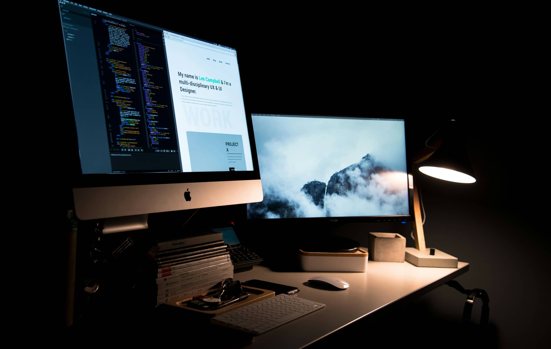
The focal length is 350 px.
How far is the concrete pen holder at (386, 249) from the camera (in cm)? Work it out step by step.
Edges: (368, 247), (405, 247)
Physical size across the line of sight ≈ 14.1 cm
Size in the image = 405 − 368 = 37 px
Distance from the camera = focal length × physical size ÷ size in the image = 350 × 14.1 ÷ 37 = 133.4 cm
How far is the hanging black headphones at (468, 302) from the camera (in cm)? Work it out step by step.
Edges: (446, 282), (485, 327)
Physical size across the line of sight ≈ 21.9 cm
Size in the image = √((485 − 446)² + (327 − 282)²) = 60 px
Distance from the camera = focal length × physical size ÷ size in the image = 350 × 21.9 ÷ 60 = 127.7 cm
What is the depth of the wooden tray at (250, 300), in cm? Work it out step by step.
Edges: (179, 311), (274, 291)
Physical size across the line of sight ≈ 20.5 cm
Size in the image = √((274 − 179)² + (311 − 291)²) = 97 px
Distance from the camera = focal length × physical size ÷ size in the image = 350 × 20.5 ÷ 97 = 74.0 cm
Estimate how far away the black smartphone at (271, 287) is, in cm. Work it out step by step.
Edges: (242, 282), (296, 292)
Physical size across the line of sight ≈ 14.0 cm
Size in the image = √((296 − 242)² + (292 − 282)²) = 55 px
Distance from the camera = focal length × physical size ÷ size in the image = 350 × 14.0 ÷ 55 = 89.1 cm
